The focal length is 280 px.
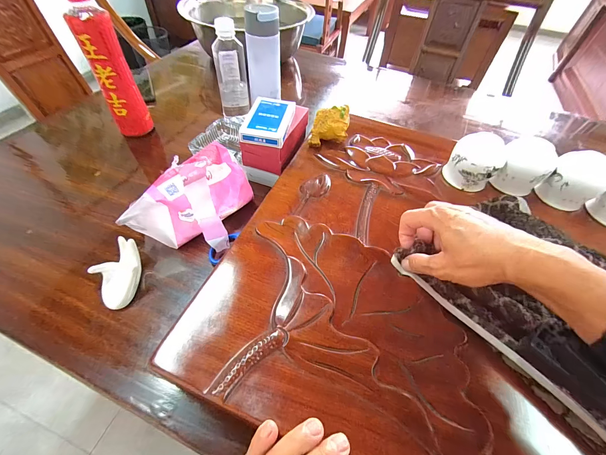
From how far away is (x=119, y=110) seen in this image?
1.686 ft

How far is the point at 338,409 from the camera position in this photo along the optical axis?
9.11 inches

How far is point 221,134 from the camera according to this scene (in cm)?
55.5

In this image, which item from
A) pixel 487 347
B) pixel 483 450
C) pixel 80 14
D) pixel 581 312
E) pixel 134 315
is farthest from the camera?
pixel 80 14

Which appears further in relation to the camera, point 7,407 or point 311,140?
point 7,407

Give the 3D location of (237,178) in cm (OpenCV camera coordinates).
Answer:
(-9.8, -7.3, 41.0)

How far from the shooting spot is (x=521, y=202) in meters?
0.382

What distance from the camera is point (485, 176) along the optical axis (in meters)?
0.388

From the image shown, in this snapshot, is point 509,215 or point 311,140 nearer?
point 509,215

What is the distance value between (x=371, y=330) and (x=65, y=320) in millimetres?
352

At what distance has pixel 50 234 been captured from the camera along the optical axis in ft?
1.303

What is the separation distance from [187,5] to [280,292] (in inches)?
33.17

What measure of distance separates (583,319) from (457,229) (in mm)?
102

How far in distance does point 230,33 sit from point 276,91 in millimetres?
123

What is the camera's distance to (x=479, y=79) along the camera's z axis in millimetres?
2243

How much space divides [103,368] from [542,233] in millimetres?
535

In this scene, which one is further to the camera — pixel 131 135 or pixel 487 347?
pixel 131 135

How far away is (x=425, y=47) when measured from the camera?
1024 millimetres

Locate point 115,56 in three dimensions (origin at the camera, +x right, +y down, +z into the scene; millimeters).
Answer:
(-314, -287, 462)

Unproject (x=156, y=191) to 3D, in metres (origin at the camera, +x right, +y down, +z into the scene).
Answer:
(-0.186, -0.045, 0.350)

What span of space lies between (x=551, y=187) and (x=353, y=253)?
12.31 inches

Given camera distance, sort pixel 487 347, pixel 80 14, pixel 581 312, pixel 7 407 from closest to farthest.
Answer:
pixel 581 312, pixel 487 347, pixel 80 14, pixel 7 407

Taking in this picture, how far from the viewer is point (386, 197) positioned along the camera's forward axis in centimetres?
40.0
